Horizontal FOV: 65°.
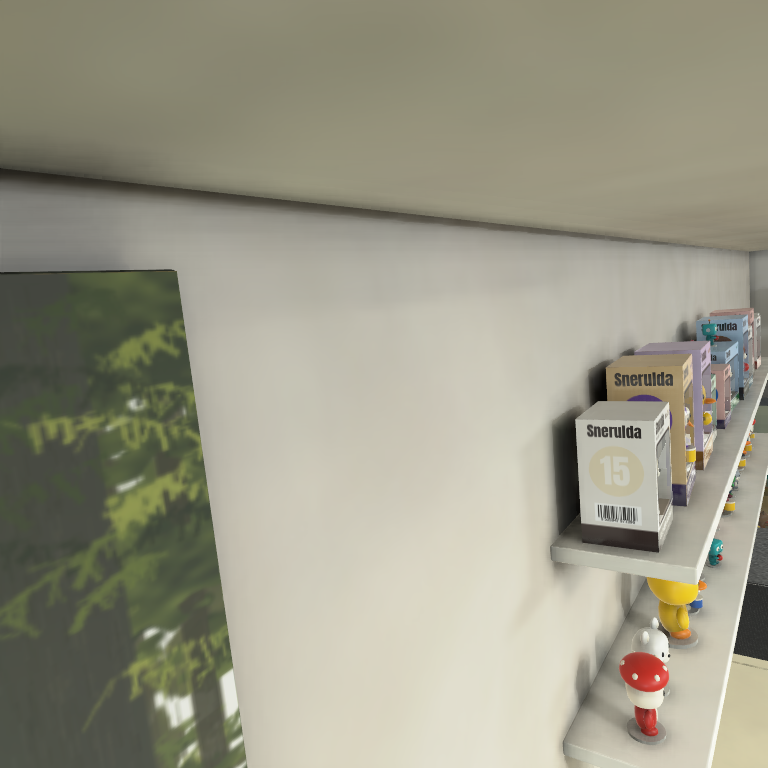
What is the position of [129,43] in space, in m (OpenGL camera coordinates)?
(-0.060, 0.080, -0.142)

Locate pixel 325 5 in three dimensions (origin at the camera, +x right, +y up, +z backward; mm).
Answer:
(-13, 83, -134)

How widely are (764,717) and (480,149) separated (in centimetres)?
120.6

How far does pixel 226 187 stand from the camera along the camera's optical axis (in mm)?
312

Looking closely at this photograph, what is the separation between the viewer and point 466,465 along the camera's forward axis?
1.823 ft

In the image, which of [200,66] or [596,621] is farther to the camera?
[596,621]

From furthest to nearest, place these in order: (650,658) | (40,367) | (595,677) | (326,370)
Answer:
1. (595,677)
2. (650,658)
3. (326,370)
4. (40,367)

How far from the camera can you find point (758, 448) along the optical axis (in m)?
1.898

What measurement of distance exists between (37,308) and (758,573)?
2.093 meters

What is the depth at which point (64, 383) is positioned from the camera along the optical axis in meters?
0.222

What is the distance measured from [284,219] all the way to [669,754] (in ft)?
2.520

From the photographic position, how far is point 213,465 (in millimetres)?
320

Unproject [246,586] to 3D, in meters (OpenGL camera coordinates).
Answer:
(-0.077, -0.113, -0.338)

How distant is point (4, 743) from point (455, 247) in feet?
1.494

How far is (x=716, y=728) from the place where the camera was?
2.518 feet

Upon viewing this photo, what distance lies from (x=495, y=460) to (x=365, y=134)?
424 millimetres

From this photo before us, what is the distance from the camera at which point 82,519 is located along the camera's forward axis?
227 millimetres

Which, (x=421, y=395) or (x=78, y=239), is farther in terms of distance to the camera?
(x=421, y=395)

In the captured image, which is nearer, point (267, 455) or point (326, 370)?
point (267, 455)

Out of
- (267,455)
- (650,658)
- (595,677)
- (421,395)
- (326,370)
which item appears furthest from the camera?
(595,677)

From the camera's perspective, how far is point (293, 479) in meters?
0.369

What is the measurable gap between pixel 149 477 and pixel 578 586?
717mm

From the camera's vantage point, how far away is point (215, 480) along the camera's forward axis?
1.053 ft
